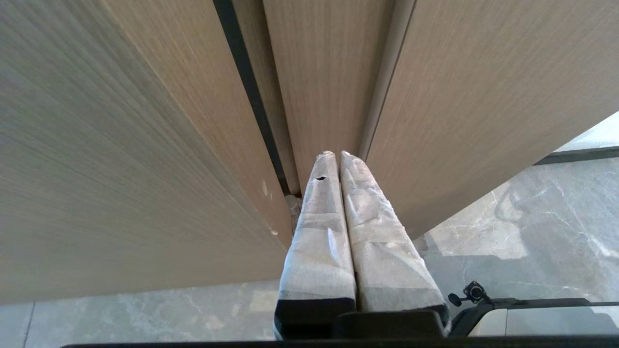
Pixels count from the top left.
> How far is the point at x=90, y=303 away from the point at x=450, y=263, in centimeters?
80.9cm
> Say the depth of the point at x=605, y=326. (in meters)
0.427m
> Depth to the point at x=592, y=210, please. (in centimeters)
70.2cm
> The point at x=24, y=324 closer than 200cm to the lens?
yes
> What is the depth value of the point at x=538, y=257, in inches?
26.4in
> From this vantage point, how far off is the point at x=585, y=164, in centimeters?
74.4cm
